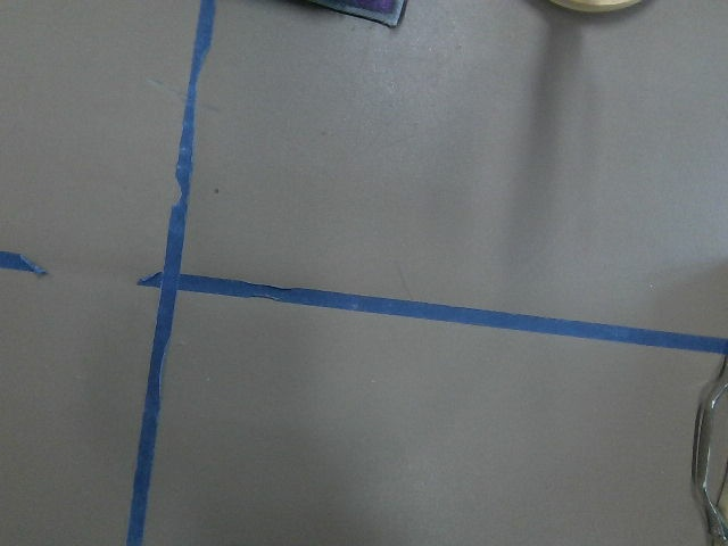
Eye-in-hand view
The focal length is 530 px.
Can you tell how far the spot at pixel (149, 358) is from the camera? Tell me briefly. About 31.7 cm from the camera.
Quick one: depth of the spot at pixel (204, 510)? Tell me briefly. Roughly 31.7 cm from the viewpoint.
the depth at the spot at pixel (580, 283)? Tell me briefly. Looks like 32.8 cm.
What's the distance to the spot at pixel (324, 41) from the camera position? Tell me briefly. 32.4 cm from the camera.
What's the distance from my viewpoint to the spot at pixel (135, 379)? Answer in a sentence. Its depth is about 31.6 cm.
distance the spot at pixel (580, 283) and the spot at pixel (387, 29)
Tell me briefly. Close to 19.9 cm.
Depth of the spot at pixel (116, 104) from the viewer? Tell me briefly. Close to 31.8 cm.
